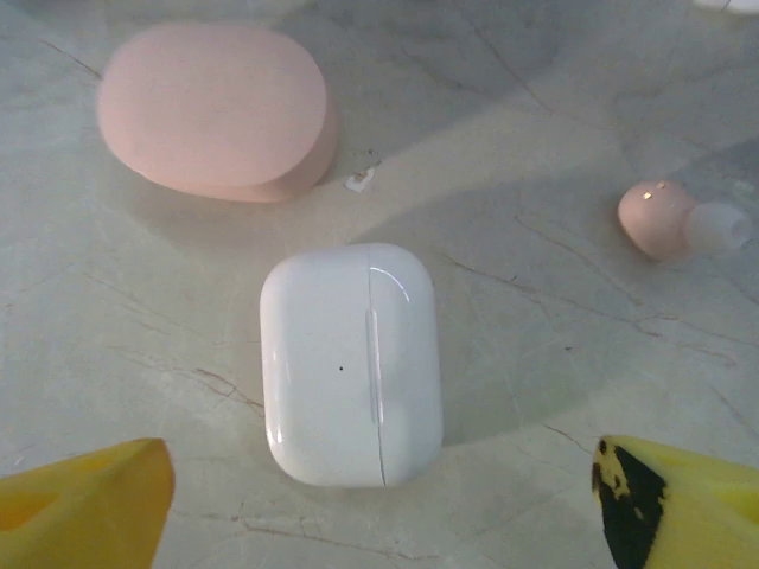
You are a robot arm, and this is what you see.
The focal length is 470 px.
Report the point-to-point distance between the closed pink case at (214, 110) and the pale pink earbud at (658, 217). Use cm. 11.0
6 centimetres wide hole, the closed white charging case at (352, 362) pass or not
(Y/N) Y
